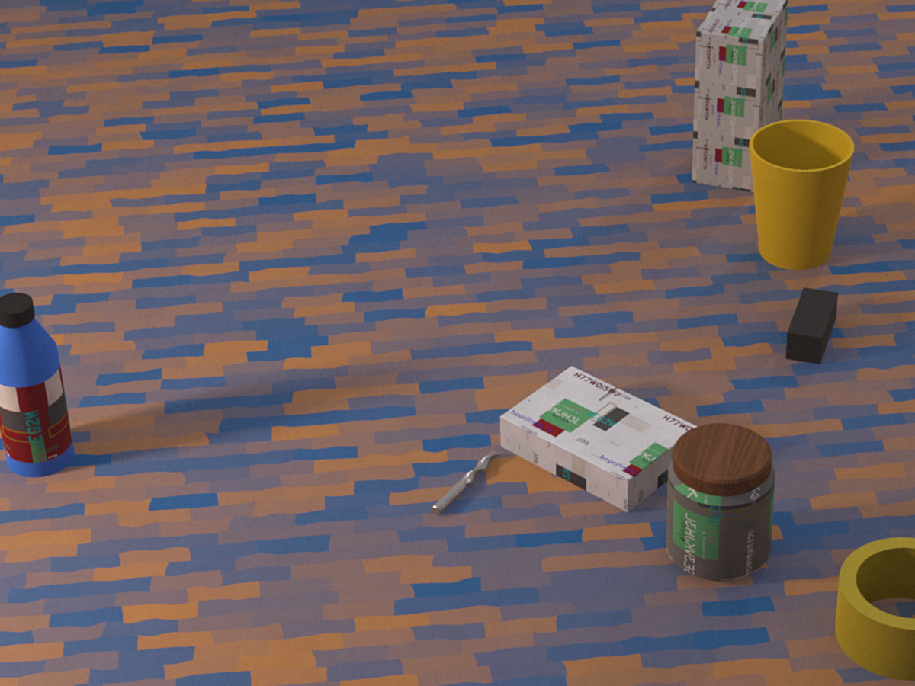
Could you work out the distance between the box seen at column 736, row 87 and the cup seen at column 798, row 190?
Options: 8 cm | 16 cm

16 cm

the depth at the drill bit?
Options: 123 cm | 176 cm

176 cm

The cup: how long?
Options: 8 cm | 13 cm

13 cm

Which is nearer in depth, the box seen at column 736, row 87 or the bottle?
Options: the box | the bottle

the bottle

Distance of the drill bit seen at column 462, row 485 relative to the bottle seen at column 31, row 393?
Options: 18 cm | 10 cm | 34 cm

34 cm

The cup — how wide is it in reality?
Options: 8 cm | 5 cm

8 cm

